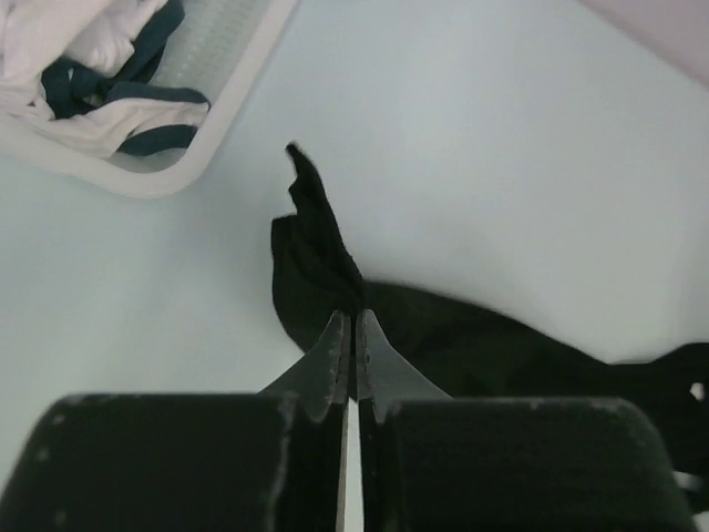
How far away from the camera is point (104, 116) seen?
0.286 meters

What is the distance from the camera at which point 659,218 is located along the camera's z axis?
48.7 centimetres

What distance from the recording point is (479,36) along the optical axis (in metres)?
0.462

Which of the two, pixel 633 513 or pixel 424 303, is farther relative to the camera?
pixel 424 303

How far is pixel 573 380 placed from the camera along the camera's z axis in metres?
0.415

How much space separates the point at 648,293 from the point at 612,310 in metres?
0.056

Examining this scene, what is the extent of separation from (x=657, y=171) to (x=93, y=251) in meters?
0.584

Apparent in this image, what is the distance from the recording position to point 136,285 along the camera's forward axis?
334mm

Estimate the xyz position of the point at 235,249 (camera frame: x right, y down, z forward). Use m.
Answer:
(-0.096, -0.014, 0.356)

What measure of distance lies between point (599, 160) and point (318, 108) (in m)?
0.316

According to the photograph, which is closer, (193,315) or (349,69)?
(193,315)

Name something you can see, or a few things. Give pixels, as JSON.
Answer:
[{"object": "cloth", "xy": [322, 255]}]

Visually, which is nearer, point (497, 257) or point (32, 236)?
point (32, 236)

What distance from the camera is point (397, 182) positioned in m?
0.404

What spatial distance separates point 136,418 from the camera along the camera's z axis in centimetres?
3.4

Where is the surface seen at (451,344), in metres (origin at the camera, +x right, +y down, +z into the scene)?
(0.086, 0.067, 0.381)

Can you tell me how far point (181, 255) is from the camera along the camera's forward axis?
13.59 inches

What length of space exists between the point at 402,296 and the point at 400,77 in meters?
0.218
